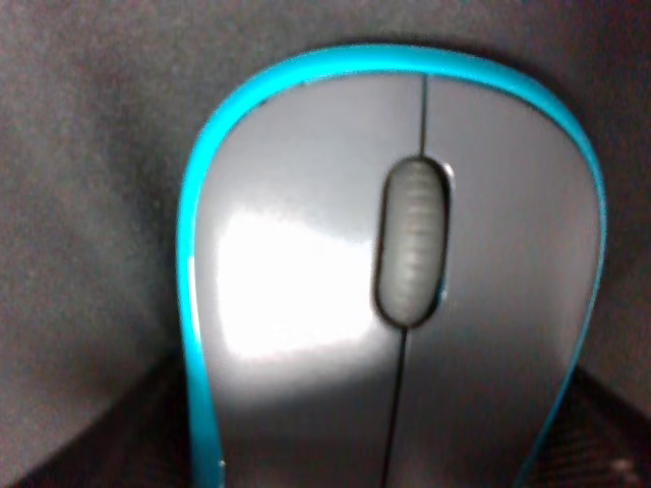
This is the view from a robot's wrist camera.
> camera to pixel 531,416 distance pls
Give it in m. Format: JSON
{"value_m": 0.095}
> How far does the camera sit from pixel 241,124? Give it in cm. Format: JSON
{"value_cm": 8.3}
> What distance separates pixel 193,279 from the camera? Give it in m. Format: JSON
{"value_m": 0.089}
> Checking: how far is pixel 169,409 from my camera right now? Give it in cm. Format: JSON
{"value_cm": 10.5}
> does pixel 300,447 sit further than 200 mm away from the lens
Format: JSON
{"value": false}
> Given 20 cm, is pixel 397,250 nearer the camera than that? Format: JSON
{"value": true}
